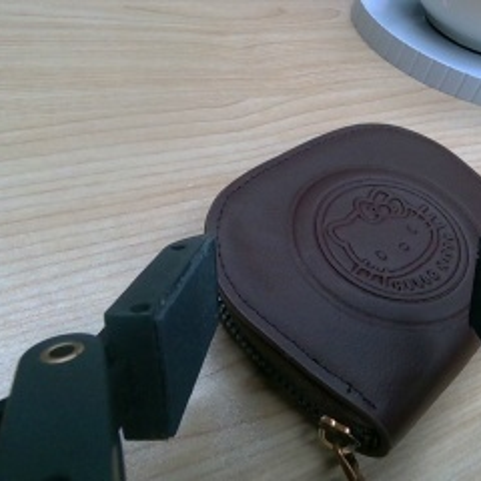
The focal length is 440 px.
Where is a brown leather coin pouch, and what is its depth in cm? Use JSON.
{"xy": [349, 225], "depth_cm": 13.5}
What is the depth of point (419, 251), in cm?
13.5
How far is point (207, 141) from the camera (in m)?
0.19
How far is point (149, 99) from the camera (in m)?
0.20
